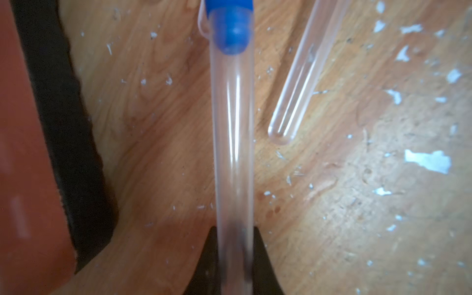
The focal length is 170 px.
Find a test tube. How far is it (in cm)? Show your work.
Position in the image: (328, 11)
Opposite edges: (292, 63), (319, 74)
Span in pixels = sqrt((319 - 292)**2 + (74 - 63)**2) = 29 px
True span ~ 1.5 cm
Depth = focal length * true span / span in pixels = 170 * 1.5 / 29 = 8.8 cm
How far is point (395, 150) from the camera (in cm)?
8.1
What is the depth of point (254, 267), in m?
0.061
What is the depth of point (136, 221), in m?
0.111
